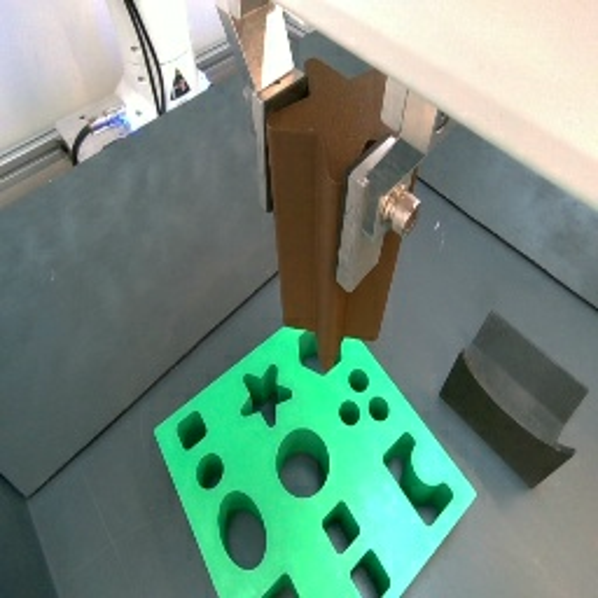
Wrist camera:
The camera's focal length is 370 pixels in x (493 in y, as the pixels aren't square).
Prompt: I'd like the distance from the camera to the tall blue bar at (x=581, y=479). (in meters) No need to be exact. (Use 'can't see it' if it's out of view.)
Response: can't see it

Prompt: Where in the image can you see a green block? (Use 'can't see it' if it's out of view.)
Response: (x=316, y=468)

